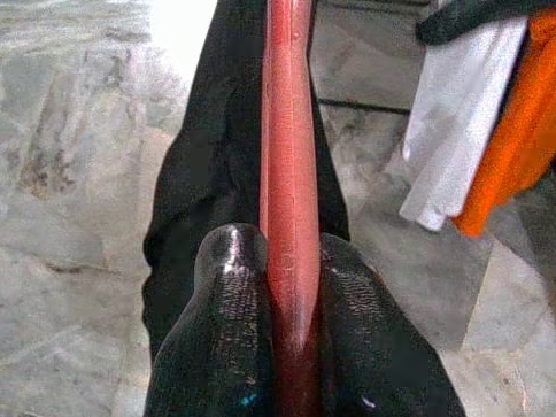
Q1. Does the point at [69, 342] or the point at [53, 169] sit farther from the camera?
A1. the point at [53, 169]

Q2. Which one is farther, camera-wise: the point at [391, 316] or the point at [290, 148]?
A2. the point at [290, 148]

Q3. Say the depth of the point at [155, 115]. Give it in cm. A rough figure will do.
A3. about 131 cm

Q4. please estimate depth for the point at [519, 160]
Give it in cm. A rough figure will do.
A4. about 91 cm

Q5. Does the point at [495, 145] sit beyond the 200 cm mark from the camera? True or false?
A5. false

